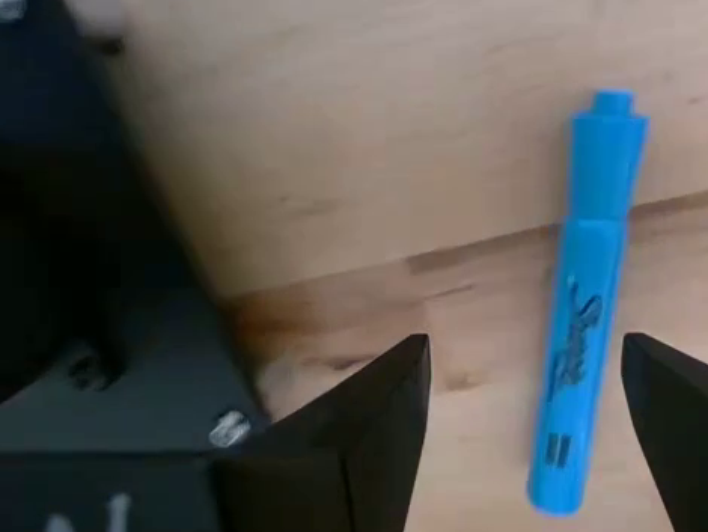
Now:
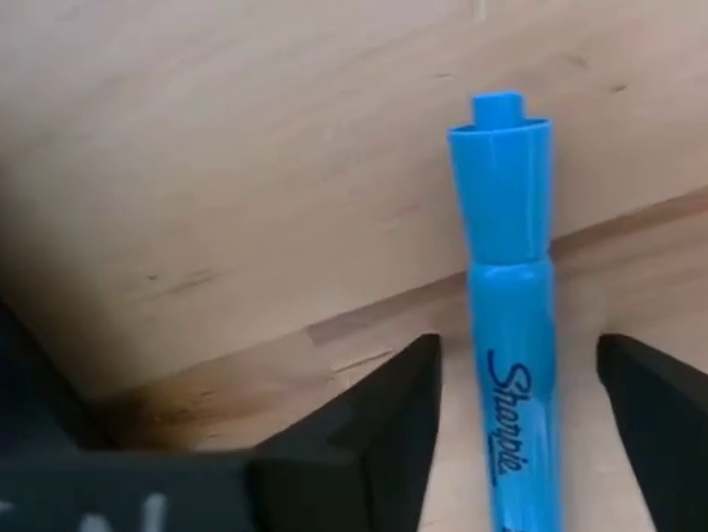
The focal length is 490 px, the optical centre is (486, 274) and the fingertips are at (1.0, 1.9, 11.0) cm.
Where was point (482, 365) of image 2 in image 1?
[564, 296]
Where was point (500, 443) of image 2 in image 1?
[566, 360]
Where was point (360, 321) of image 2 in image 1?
[453, 258]
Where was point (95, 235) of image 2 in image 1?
[244, 158]
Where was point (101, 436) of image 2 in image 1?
[228, 329]
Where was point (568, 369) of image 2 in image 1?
[622, 311]
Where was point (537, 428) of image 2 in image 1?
[598, 347]
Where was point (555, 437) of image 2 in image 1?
[605, 361]
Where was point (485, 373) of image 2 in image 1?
[566, 302]
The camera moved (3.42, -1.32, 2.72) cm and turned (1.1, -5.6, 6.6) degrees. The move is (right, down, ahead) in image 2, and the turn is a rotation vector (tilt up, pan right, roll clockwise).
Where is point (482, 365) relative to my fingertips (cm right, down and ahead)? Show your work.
Same point in image 1: (564, 296)
Lens distortion: small
Corrected for the turn = (564, 296) rotated by (-1.1, 5.6, -6.6) degrees = (617, 294)
Parallax in x = 617 - 482 = 135 px
Pixels from centre = 617 - 486 = 131 px
Depth = (focal length * move right - pixels from centre * move ahead) / parallax = (490 * 3.42 - 131 * 2.72) / 135 = (1675.8 - 356.32) / 135 = 1319.48 / 135 = 9.8 cm
Right of the camera = (x - centre x) * depth / focal length = (482 - 486) * 9.8 / 490 = -0.1 cm
Down from the camera = (y - centre y) * depth / focal length = (365 - 274) * 9.8 / 490 = 1.8 cm
From the fingertips = (right, down, depth) - fingertips = (-0.1, 1.8, 9.8) - (1.0, 1.9, 11.0) = (-1.1, -0.1, -1.2) cm
Between the fingers? yes
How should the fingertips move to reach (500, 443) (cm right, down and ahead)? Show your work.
Same point in image 1: (566, 360)
Lens distortion: small
Corrected for the turn = (566, 360) rotated by (-1.1, 5.6, -6.6) degrees = (627, 359)
Parallax in x = 627 - 500 = 127 px
Pixels from centre = 627 - 486 = 141 px
Depth = (focal length * move right - pixels from centre * move ahead) / parallax = (490 * 3.42 - 141 * 2.72) / 127 = (1675.8 - 383.52) / 127 = 1292.28 / 127 = 10.2 cm
Right of the camera = (x - centre x) * depth / focal length = (500 - 486) * 10.2 / 490 = 0.3 cm
Down from the camera = (y - centre y) * depth / focal length = (443 - 274) * 10.2 / 490 = 3.5 cm
From the fingertips = (right, down, depth) - fingertips = (0.3, 3.5, 10.2) - (1.0, 1.9, 11.0) = (-0.7, 1.6, -0.8) cm
Between the fingers? maybe
